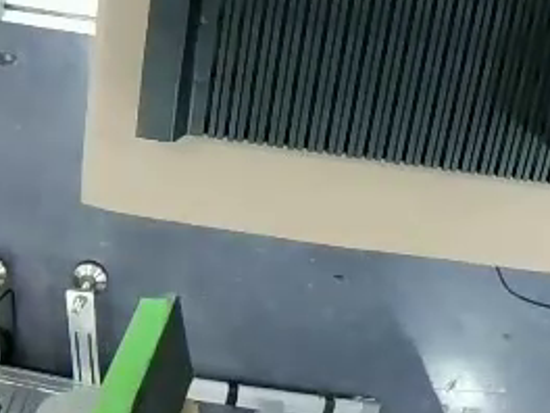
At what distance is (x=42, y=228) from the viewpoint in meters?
1.617

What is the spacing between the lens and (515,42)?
0.548 metres

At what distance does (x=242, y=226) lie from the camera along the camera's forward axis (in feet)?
2.068

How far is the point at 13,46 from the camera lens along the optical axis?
1.468 meters

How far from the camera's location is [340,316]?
67.01 inches

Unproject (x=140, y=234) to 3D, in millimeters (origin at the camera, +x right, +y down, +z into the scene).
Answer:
(-295, 65, 1623)

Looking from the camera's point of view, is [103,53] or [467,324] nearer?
[103,53]

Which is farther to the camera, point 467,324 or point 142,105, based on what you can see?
point 467,324

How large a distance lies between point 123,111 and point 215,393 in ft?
4.068

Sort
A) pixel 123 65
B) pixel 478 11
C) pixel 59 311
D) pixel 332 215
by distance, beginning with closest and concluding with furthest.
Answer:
pixel 478 11
pixel 123 65
pixel 332 215
pixel 59 311

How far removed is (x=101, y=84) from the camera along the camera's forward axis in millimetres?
584

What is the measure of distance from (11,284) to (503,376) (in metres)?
1.205

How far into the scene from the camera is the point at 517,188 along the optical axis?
61.6cm

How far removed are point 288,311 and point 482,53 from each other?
120.6cm

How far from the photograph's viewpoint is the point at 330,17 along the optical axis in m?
0.541

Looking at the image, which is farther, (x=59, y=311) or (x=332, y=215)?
(x=59, y=311)

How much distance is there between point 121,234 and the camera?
5.323 feet

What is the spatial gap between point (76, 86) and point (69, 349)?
2.091ft

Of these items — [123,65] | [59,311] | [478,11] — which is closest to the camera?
[478,11]

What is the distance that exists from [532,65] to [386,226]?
0.183 meters

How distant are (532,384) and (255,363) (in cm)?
70.1

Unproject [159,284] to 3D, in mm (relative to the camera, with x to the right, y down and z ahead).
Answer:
(-262, 178, 1669)

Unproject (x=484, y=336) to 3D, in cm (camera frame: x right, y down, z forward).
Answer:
(49.5, 32.2, 173.3)
